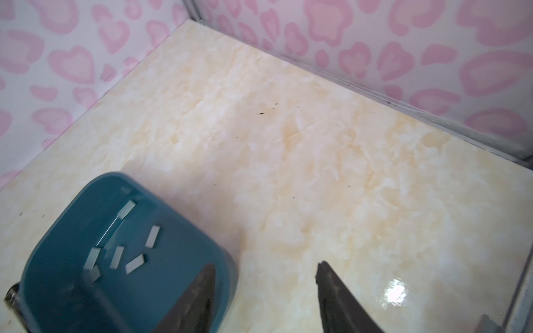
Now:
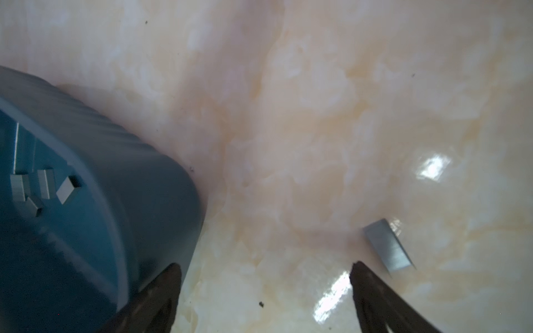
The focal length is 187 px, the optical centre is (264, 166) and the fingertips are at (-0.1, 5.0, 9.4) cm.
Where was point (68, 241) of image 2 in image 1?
[116, 305]
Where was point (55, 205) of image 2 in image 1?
[116, 275]
